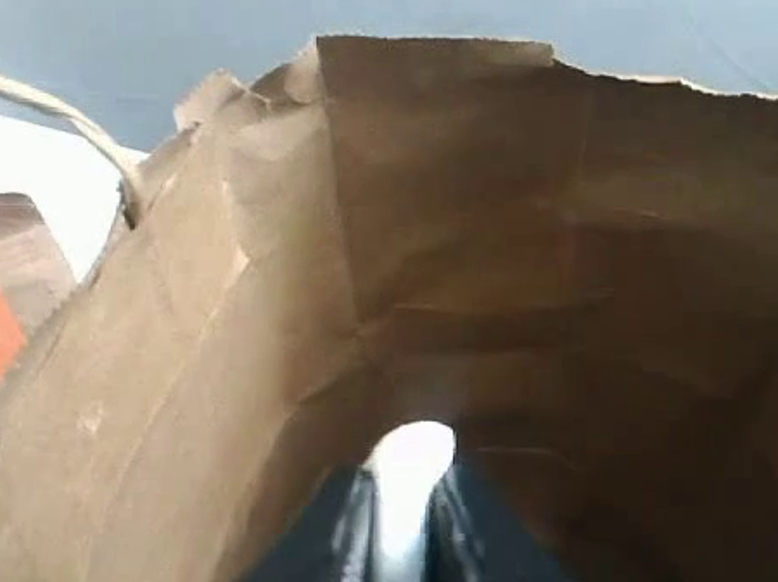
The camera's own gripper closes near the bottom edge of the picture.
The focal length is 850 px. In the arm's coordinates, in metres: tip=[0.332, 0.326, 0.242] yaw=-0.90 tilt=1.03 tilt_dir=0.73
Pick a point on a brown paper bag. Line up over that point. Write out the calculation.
Brown paper bag: at (663, 294)
Where the gripper would land: (401, 574)
Gap right in the picture ≈ 0.073 m
Gap up in the picture ≈ 0.116 m
Picture right, in the arm's axes = (cos(yaw), sin(yaw)) = (cos(-0.90), sin(-0.90)) = (0.622, -0.783)
Picture up, in the arm's axes = (-sin(yaw), cos(yaw)) = (0.783, 0.622)
Move = gap right * picture right + gap up * picture up = 0.073 * (0.622, -0.783) + 0.116 * (0.783, 0.622) = (0.136, 0.015) m
Goal = tip + move = (0.332, 0.326) + (0.136, 0.015) = (0.468, 0.341) m
Distance to move = sqrt(0.136^2 + 0.015^2) = 0.137 m
Already lined up (within 0.02 m)? 0.137 >= 0.02, so no
